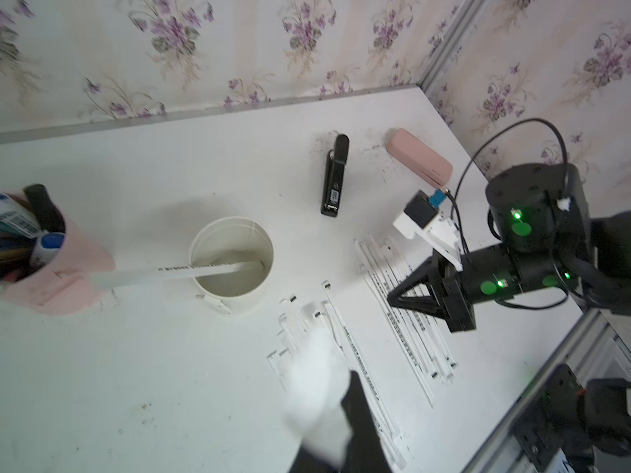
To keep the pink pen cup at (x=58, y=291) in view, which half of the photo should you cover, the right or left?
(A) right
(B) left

A

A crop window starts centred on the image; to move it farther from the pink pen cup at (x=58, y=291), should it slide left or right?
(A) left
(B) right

B

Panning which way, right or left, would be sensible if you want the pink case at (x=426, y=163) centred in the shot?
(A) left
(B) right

B

